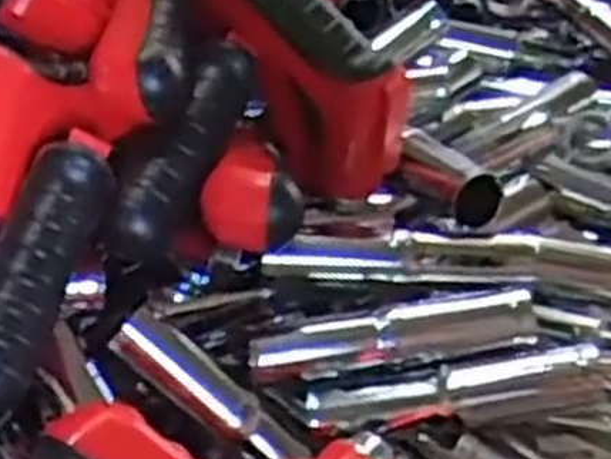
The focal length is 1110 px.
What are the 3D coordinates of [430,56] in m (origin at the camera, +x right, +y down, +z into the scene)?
(0.078, -0.107, 0.692)

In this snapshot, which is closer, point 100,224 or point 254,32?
point 100,224

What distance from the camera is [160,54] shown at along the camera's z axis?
1.499 ft

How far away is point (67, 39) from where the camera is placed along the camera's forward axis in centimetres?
48.3

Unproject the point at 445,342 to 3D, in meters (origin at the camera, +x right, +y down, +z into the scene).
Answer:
(0.060, 0.049, 0.485)

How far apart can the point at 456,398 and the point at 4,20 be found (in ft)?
0.819

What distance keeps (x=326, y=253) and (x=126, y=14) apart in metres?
0.149

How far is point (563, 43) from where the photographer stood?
0.741m

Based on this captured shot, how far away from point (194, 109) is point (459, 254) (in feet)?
0.445

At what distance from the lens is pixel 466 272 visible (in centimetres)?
50.5

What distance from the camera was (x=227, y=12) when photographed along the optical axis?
50.2 cm

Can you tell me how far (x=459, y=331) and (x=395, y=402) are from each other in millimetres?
42

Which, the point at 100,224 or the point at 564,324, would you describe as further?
the point at 564,324

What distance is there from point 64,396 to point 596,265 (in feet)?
0.829

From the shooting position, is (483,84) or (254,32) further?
(483,84)

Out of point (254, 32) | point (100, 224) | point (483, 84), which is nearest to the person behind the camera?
point (100, 224)

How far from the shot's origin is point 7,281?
1.347 ft

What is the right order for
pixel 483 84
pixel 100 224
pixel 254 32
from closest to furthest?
pixel 100 224 < pixel 254 32 < pixel 483 84

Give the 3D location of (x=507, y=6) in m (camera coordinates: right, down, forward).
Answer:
(0.141, -0.156, 0.779)

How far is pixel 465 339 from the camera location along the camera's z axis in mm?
487

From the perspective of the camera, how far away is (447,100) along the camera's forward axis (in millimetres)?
635

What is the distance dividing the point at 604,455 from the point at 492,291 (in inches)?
3.60

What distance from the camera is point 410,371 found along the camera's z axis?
48.2cm
